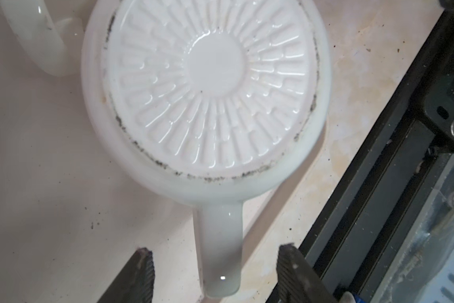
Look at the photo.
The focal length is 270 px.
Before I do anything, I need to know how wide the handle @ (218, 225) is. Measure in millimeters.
17

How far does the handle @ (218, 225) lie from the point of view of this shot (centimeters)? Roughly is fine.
10

